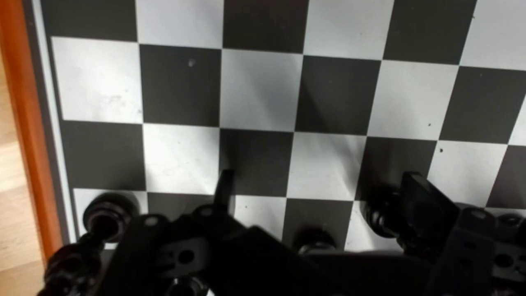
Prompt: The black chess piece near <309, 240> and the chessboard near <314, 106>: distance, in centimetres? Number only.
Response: 8

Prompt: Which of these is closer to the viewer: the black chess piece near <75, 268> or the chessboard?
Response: black chess piece

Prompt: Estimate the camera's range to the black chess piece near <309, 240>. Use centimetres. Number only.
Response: 18

